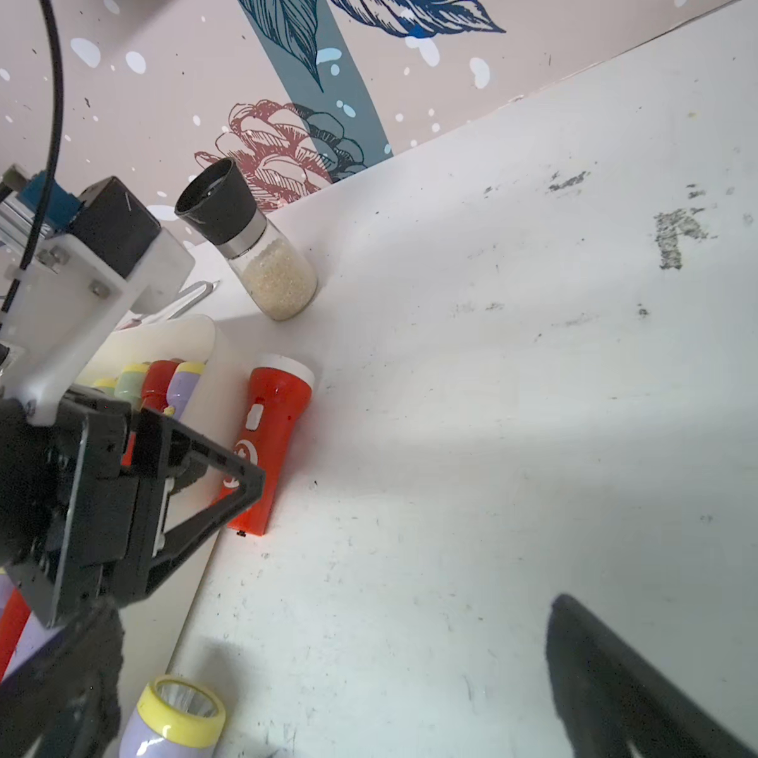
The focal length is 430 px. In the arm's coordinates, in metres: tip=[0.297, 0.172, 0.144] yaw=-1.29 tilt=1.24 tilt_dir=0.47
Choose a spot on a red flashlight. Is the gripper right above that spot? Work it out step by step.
Red flashlight: at (281, 380)
Going straight down, the gripper lands at: (487, 699)
Offset right in the picture ≈ -0.094 m
Offset up in the picture ≈ 0.174 m
Picture right, in the arm's axes = (cos(yaw), sin(yaw)) = (cos(-1.29), sin(-1.29)) = (0.277, -0.961)
Picture up, in the arm's axes = (-sin(yaw), cos(yaw)) = (0.961, 0.277)
Move = offset right × picture right + offset up × picture up = -0.094 × (0.277, -0.961) + 0.174 × (0.961, 0.277) = (0.141, 0.139) m
Goal = tip + move = (0.297, 0.172) + (0.141, 0.139) = (0.438, 0.311) m
Distance to move = √(0.141² + 0.139²) = 0.198 m
Lined up (within 0.02 m)? 0.198 ≥ 0.02, so no
